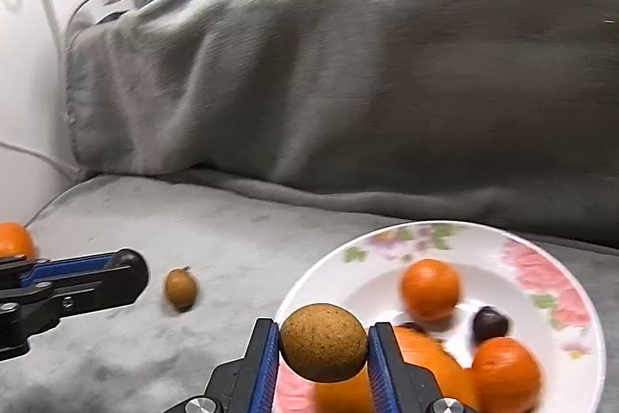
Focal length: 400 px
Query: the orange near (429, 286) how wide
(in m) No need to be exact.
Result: roughly 0.03 metres
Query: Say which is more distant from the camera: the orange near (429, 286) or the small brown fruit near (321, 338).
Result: The orange is further.
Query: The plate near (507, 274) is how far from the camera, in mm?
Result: It's roughly 224 millimetres from the lens.
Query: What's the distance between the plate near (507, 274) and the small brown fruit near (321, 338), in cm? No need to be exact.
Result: About 16 centimetres.
